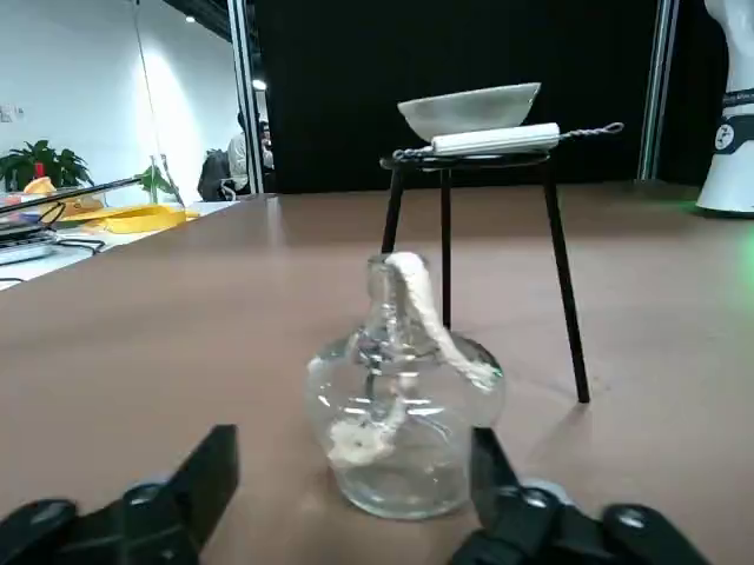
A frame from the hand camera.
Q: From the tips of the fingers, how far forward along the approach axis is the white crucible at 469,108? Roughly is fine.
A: 52 mm.
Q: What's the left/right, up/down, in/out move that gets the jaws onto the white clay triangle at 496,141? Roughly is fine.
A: Right: 57 mm, up: 108 mm, forward: 52 mm.
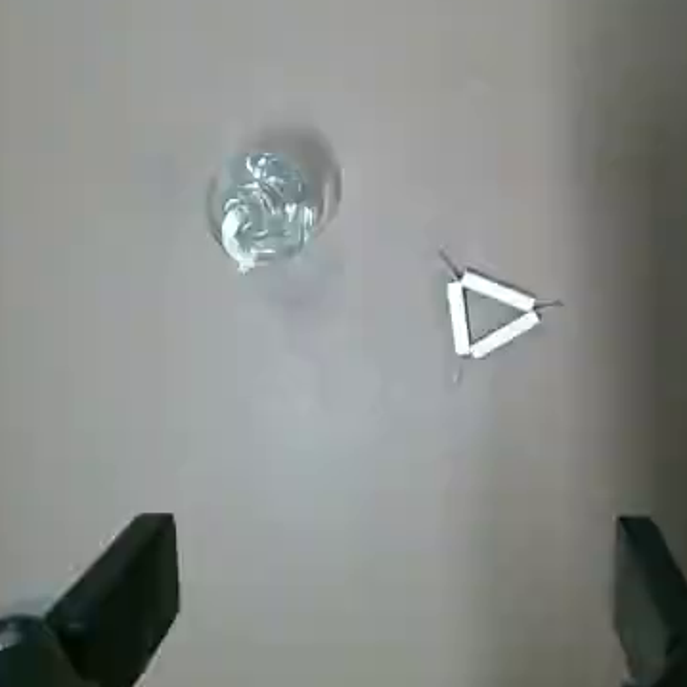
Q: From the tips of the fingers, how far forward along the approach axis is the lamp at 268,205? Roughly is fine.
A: 364 mm.
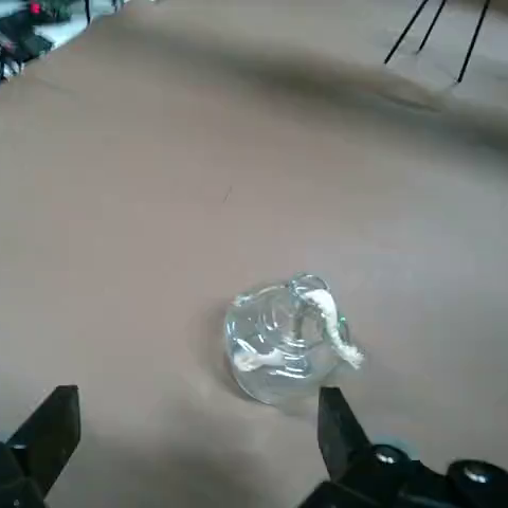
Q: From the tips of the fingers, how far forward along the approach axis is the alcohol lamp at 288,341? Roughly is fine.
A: 89 mm.
